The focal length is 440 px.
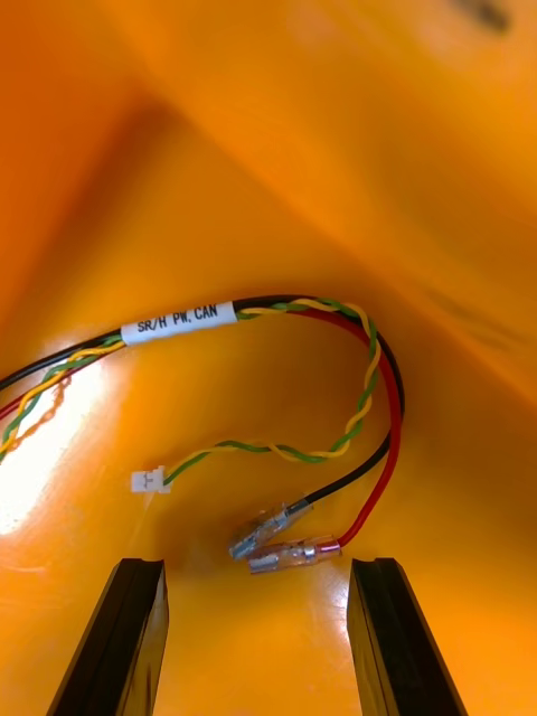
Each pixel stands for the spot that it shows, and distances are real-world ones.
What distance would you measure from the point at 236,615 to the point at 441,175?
0.117m

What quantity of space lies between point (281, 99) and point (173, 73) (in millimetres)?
21

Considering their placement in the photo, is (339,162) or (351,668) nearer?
(339,162)

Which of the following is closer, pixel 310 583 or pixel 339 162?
pixel 339 162

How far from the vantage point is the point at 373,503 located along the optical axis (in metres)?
0.106

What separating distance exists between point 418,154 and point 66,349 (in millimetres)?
84

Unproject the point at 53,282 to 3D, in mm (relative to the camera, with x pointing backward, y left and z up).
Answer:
(-93, 43, 16)

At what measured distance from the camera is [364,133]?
86 mm

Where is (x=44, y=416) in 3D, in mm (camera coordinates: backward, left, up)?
(-101, 49, -14)

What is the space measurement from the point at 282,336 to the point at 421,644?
6.3 centimetres

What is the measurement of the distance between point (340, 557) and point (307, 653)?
3.3 centimetres

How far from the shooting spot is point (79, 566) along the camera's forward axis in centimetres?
11.2

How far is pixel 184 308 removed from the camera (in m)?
0.095

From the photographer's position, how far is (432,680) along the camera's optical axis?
0.232ft

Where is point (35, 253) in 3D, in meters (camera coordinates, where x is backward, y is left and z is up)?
(-0.090, 0.046, 0.021)

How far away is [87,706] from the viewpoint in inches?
2.66

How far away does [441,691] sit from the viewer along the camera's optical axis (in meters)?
0.069

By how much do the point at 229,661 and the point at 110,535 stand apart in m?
0.050

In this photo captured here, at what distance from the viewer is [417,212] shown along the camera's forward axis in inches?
3.51

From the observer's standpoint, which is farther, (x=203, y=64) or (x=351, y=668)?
(x=351, y=668)

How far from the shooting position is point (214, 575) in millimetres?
113
